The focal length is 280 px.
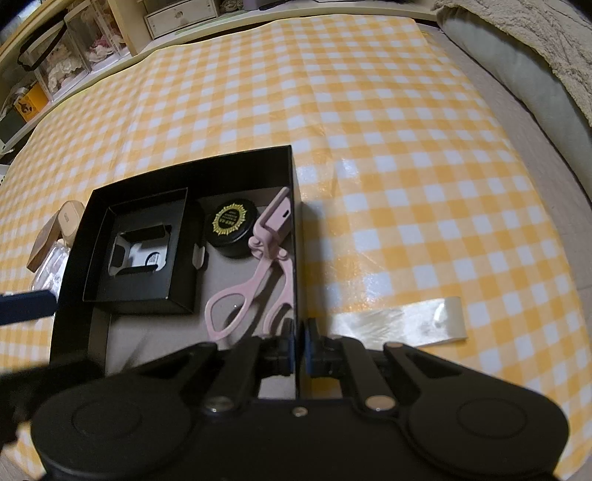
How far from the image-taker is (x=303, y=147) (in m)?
0.264

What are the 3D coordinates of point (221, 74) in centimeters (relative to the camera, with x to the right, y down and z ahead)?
(-12.4, -27.9, 34.1)

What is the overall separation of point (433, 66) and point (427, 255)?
1.077ft

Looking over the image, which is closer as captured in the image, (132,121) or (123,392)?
(123,392)

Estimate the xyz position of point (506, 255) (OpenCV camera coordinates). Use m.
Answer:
(0.183, -0.001, 0.198)

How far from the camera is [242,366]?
70 millimetres

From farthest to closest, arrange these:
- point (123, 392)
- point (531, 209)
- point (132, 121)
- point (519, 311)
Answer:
point (132, 121)
point (531, 209)
point (519, 311)
point (123, 392)

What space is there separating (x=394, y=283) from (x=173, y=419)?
184 millimetres

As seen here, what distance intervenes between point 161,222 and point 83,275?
91 mm

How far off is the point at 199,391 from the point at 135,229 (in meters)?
0.208

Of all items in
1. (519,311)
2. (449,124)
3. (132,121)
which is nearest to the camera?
(519,311)

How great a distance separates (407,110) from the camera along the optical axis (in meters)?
0.276

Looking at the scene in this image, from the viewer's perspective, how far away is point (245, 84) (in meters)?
0.322

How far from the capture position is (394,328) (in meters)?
0.180

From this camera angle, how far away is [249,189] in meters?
0.222

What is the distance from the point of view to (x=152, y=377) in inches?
2.34

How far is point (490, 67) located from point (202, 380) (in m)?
0.544

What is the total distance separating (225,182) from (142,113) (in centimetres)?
26.0

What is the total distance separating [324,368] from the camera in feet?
0.316

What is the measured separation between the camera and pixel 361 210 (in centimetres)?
23.0

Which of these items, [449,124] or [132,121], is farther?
[132,121]

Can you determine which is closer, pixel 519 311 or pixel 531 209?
pixel 519 311

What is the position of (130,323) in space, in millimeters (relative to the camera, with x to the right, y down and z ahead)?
(-155, 60, 208)
